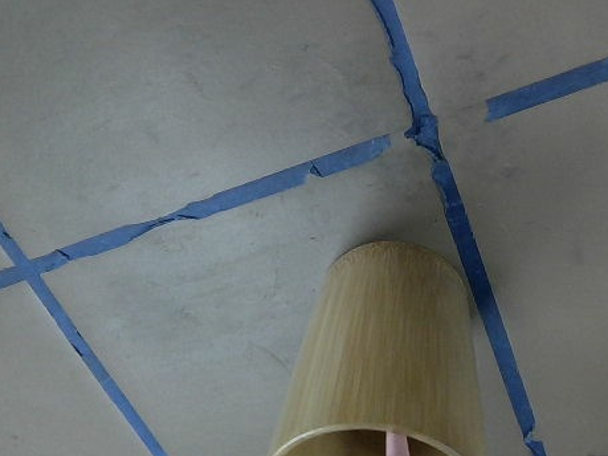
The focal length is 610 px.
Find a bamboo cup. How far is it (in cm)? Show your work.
Location: (387, 358)
Endpoints: (283, 415), (479, 396)
Span in the image = √((479 - 283)² + (415 - 396)²) = 197 px
Physical span ≈ 8.0 cm
Distance from the camera = focal length · physical span / span in the image = 610 · 8.0 / 197 = 24.8 cm
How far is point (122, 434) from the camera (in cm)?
40.7
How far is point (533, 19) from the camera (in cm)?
25.7
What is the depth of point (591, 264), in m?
0.309
